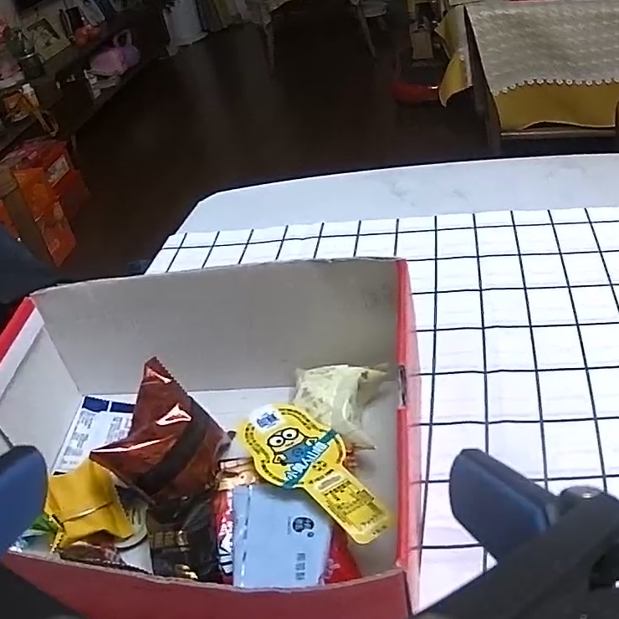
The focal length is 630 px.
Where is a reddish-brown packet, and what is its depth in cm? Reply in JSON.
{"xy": [169, 453], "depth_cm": 36.0}
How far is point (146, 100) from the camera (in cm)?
357.2
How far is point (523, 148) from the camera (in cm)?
196.9
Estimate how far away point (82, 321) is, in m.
0.457
